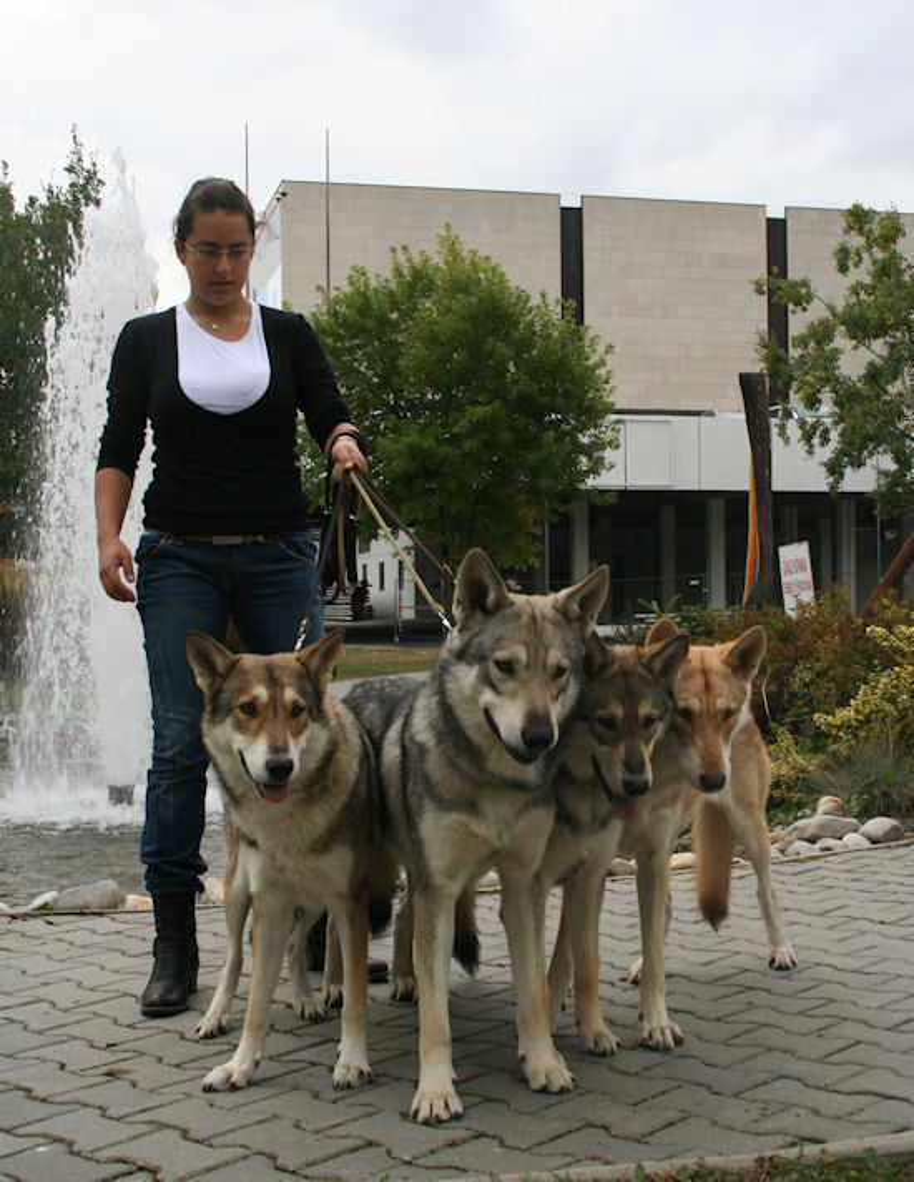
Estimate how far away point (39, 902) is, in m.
6.426
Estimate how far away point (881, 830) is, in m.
7.758
